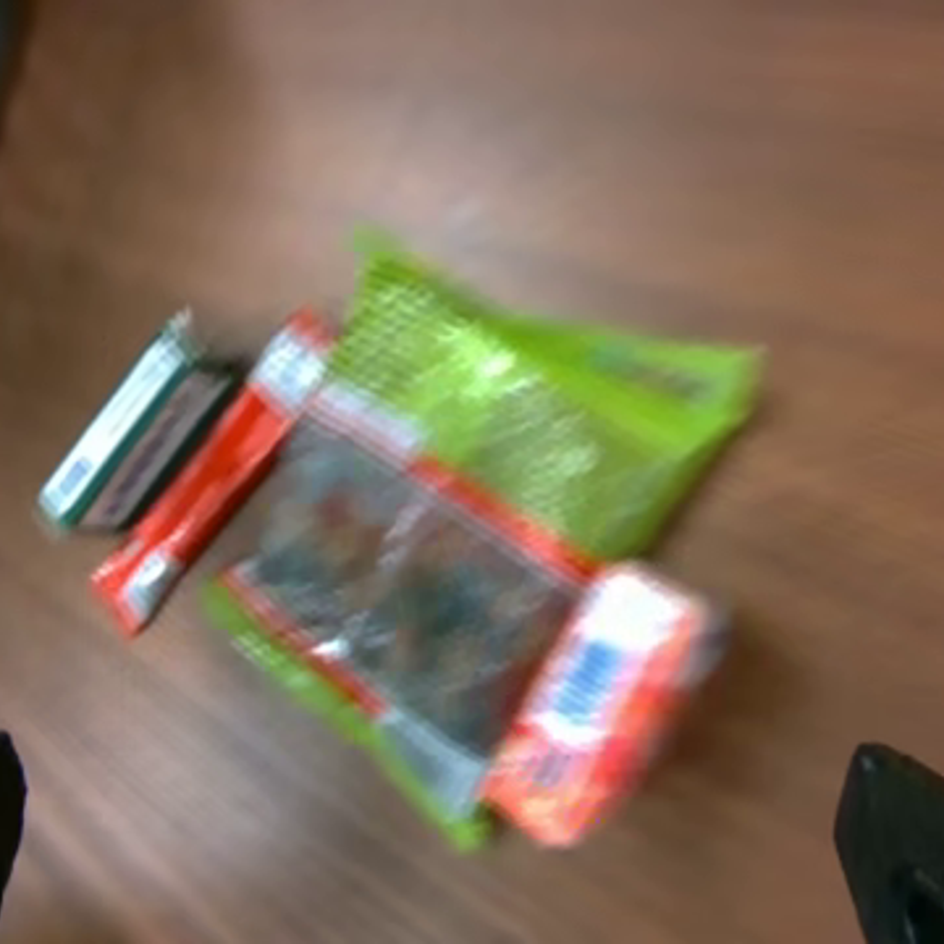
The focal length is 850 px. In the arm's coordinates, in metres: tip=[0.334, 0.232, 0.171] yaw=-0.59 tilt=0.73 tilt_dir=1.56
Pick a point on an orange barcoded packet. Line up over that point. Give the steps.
Orange barcoded packet: pixel (643, 638)
Spot straight below the gripper: (665, 690)
Gap right in the picture ≈ -0.005 m
Gap up in the picture ≈ 0.012 m
Picture right, in the arm's axes = (cos(yaw), sin(yaw)) = (cos(-0.59), sin(-0.59)) = (0.831, -0.556)
Picture up, in the arm's axes = (-sin(yaw), cos(yaw)) = (0.556, 0.831)
Move = gap right × picture right + gap up × picture up = -0.005 × (0.831, -0.556) + 0.012 × (0.556, 0.831) = (0.003, 0.013) m
Target = tip + move = (0.334, 0.232) + (0.003, 0.013) = (0.337, 0.245) m
Distance to move = √(0.003² + 0.013²) = 0.013 m
Lined up already (within 0.02 m)? 0.013 < 0.02, so yes
